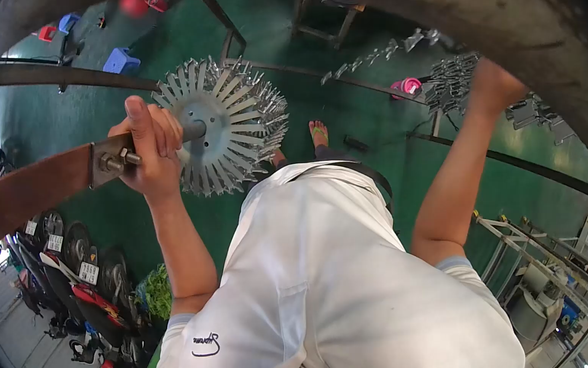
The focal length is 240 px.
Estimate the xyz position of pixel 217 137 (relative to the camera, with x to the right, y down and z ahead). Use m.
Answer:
(-0.115, -0.069, 0.335)

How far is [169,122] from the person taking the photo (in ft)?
0.657

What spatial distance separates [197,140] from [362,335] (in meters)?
0.331

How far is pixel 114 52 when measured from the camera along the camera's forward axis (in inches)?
43.28

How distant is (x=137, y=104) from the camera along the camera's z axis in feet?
0.474

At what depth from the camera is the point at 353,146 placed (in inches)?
57.04

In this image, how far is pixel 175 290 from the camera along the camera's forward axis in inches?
12.38

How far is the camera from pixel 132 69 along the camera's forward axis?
1.195 m

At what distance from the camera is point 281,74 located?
1249mm

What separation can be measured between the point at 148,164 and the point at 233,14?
2.145 meters

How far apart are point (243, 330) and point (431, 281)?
16.9 cm

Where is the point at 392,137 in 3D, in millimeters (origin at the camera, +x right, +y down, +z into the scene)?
(666, -311, 1464)

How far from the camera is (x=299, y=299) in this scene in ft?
0.601

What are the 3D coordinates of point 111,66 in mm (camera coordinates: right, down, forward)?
(-1294, -787, 1104)

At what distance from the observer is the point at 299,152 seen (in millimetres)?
1423

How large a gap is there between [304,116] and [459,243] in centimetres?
119.8
